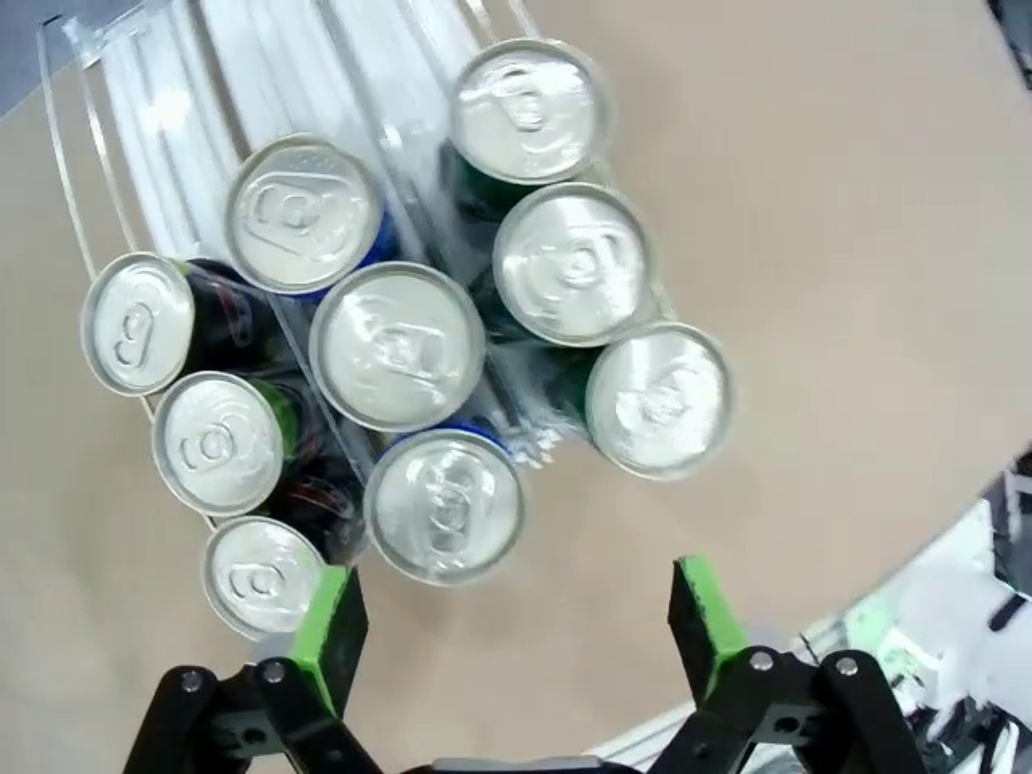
From this vantage point, how far off is the beverage cans near (405,345) (m)? A rough figure will do. Just the number. -> 0.17
From this vantage point, how far off is the rack near (121,97) (m)? A rough figure will do. Just the number. -> 0.27
Measured side to side, is the beverage cans near (405,345) larger than 0.03 metres? Return a boolean. -> true
